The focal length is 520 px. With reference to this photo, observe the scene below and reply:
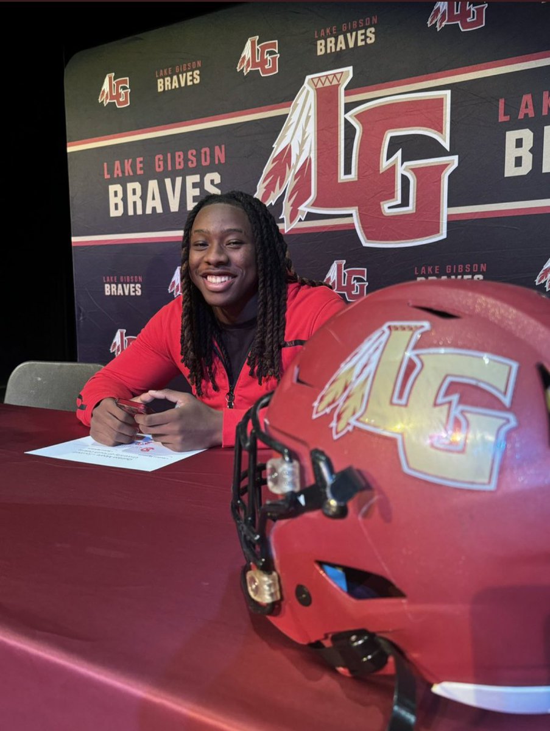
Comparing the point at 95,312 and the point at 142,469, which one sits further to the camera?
the point at 95,312

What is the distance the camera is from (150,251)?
2.42 meters

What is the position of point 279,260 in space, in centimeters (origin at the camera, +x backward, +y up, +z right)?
(-134, 27, 1)

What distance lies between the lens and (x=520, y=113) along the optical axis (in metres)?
1.63

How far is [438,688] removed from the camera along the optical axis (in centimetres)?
36

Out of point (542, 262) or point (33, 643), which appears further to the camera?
point (542, 262)

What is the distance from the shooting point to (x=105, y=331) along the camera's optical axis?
2.62m

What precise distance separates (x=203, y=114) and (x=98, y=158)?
65cm

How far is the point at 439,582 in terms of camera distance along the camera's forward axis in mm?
351

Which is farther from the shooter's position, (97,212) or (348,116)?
(97,212)

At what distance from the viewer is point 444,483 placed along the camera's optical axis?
1.14 feet

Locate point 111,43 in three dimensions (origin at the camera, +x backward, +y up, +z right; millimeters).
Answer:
(-2410, 1489, -758)

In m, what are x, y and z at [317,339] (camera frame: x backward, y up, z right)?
(-0.46, 0.02, 0.04)

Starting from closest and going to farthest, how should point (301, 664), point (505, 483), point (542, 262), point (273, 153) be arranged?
1. point (505, 483)
2. point (301, 664)
3. point (542, 262)
4. point (273, 153)

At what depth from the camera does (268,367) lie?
125 centimetres

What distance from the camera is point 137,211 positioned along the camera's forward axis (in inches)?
96.0

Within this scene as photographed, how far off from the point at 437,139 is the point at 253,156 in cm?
73

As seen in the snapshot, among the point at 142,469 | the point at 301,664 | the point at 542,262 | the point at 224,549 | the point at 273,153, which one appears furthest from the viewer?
the point at 273,153

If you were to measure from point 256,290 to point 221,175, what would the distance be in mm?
1042

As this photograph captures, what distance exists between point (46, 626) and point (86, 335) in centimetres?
240

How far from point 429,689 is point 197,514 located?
375mm

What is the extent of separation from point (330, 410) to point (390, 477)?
67 mm

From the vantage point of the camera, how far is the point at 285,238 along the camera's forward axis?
2.09 m
